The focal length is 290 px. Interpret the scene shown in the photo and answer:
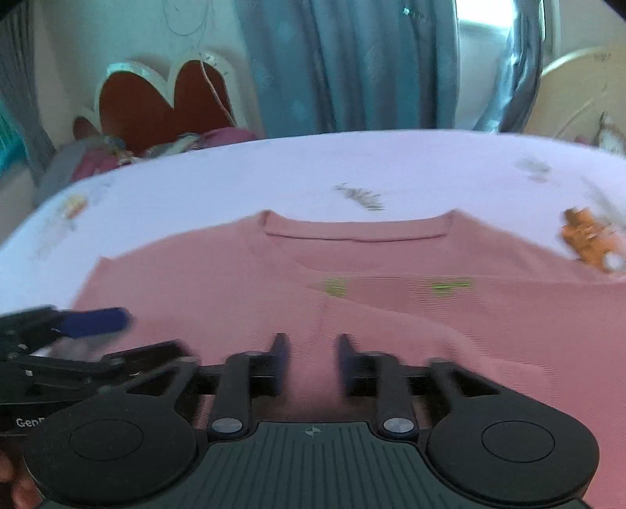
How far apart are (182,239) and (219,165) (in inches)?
7.47

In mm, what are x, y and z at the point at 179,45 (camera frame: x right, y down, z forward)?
(-629, -1073, 968)

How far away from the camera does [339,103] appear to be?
1035 mm

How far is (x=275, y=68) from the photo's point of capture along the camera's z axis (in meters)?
0.968

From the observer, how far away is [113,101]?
1171mm

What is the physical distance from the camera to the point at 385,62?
87.4 centimetres

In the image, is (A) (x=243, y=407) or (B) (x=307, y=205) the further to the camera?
(B) (x=307, y=205)

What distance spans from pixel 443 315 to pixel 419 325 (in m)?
0.022

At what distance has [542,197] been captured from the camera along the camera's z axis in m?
0.241

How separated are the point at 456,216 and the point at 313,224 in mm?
128

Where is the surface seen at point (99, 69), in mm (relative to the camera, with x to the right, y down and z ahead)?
(-1258, -1194, 1057)

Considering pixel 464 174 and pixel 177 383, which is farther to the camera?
pixel 464 174

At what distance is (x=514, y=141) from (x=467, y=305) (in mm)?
347

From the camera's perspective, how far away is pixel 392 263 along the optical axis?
0.693 feet

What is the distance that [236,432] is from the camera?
0.055 meters

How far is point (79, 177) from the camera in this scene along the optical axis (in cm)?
105.1

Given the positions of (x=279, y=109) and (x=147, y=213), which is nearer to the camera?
(x=147, y=213)

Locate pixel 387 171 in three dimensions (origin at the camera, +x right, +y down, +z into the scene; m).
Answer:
(0.085, -0.112, 0.309)

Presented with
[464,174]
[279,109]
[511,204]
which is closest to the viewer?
[511,204]

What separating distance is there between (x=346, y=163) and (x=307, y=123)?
91.7 cm

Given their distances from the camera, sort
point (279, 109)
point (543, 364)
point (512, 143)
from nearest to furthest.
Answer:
point (543, 364) → point (512, 143) → point (279, 109)

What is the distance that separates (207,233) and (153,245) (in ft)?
0.209

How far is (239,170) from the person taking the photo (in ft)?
1.227
